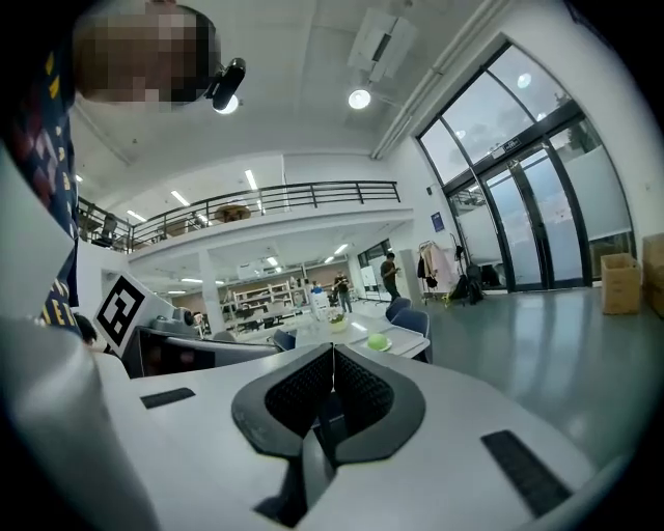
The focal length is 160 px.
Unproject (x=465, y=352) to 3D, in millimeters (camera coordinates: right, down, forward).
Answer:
(1550, 979, 1417)

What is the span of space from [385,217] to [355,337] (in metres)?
3.579

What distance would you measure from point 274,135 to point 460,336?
18.899ft

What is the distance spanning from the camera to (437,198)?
3187mm

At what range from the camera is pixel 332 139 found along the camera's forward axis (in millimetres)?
3782

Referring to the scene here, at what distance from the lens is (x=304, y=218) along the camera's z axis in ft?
10.517

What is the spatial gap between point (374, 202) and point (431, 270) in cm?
231.8

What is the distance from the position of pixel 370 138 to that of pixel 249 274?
17.555ft

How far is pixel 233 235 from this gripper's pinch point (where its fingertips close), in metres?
3.503

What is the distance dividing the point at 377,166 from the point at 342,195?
1.878m

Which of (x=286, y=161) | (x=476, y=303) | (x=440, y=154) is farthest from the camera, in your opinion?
(x=286, y=161)

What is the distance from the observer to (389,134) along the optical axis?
11.060 feet

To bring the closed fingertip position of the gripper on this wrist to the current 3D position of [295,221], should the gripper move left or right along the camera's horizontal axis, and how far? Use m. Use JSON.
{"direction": "left", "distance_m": 0.824}

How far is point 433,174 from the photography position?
10.533 feet

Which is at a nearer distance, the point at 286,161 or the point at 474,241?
the point at 474,241

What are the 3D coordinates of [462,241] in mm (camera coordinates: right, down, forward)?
(2908, -650, 2984)

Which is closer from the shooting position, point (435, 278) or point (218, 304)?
point (218, 304)

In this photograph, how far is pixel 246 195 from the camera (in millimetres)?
3269

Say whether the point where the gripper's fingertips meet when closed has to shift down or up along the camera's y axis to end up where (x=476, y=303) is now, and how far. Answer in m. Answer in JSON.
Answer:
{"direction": "down", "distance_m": 0.615}

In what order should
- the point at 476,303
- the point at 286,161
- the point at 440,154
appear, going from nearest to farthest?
the point at 476,303 < the point at 440,154 < the point at 286,161

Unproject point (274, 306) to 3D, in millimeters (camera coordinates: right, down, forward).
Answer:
(-1188, 731, 2960)

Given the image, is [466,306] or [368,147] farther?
[368,147]

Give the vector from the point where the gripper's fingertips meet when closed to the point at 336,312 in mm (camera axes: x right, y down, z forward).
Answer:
(23, 270, 1048)

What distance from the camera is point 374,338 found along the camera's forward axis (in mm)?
717

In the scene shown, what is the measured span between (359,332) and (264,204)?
11.523ft

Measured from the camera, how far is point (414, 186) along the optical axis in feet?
12.273

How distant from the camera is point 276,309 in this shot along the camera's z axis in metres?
2.969
